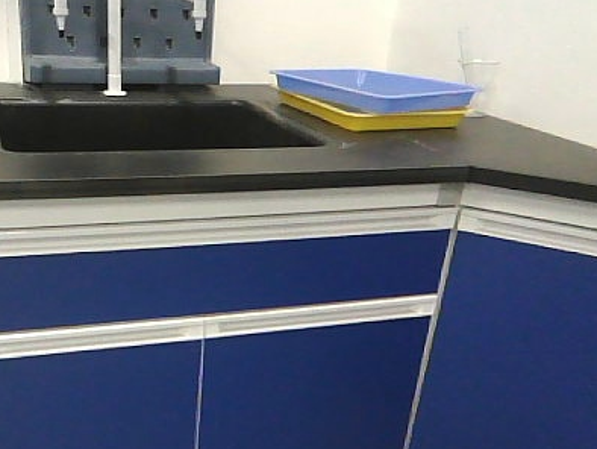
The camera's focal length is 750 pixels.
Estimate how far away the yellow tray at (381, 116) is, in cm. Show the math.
Physical size ≈ 28.9 cm
Edge pixels: (296, 108), (457, 124)
Size in pixels = √((457 - 296)² + (124 - 108)²) = 162 px
Distance = focal length × physical size / size in pixels = 750 × 28.9 / 162 = 133.8 cm
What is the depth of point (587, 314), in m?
1.115
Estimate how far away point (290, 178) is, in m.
1.014
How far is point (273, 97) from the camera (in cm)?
155.5
